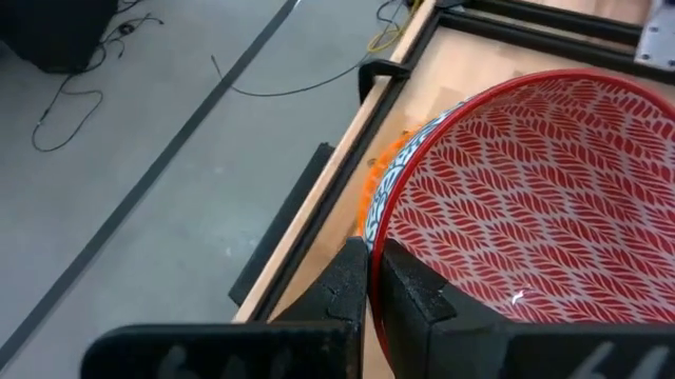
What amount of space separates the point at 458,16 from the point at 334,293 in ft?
1.938

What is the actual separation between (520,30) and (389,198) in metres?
0.550

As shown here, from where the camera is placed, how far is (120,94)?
176.8 centimetres

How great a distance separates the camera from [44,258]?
1.465 m

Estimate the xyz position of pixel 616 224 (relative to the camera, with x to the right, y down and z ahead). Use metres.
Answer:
(0.114, 0.013, 0.139)

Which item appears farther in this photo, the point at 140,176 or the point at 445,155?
the point at 140,176

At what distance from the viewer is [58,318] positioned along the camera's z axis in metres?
1.355

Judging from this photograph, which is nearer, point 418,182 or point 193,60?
point 418,182

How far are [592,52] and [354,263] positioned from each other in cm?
57.3

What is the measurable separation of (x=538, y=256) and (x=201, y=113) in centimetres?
170.8

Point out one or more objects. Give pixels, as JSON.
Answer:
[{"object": "orange bowl", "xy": [372, 183]}]

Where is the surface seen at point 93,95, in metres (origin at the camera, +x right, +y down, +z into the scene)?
(-1.313, -0.520, 1.794)

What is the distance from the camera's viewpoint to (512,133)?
5.26 inches

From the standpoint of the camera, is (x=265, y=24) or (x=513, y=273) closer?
(x=513, y=273)

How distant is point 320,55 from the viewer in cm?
164.2

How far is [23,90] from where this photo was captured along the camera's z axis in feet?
6.206

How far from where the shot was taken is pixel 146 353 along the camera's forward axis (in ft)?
0.116

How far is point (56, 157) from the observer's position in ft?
5.483
